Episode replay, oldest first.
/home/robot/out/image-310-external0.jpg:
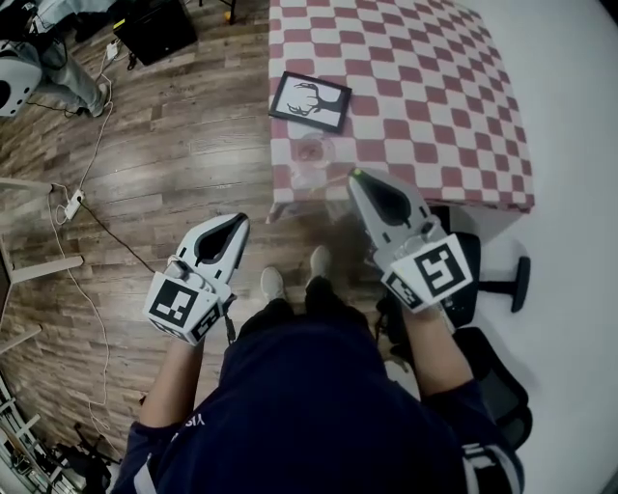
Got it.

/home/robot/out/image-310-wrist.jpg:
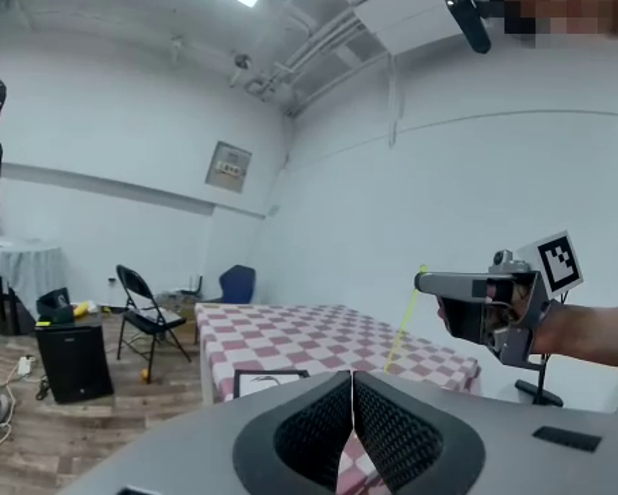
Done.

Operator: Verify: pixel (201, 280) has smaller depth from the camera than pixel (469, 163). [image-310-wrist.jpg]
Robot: no
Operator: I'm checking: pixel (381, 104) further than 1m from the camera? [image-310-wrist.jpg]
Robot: yes
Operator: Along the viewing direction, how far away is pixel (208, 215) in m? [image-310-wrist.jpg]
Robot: That's 2.57m.
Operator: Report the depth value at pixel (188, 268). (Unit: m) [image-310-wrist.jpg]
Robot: It's roughly 2.48m from the lens.
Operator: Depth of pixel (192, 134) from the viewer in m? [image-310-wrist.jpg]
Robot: I'd say 2.25m.
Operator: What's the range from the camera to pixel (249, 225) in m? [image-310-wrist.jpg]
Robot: Maybe 2.80m.
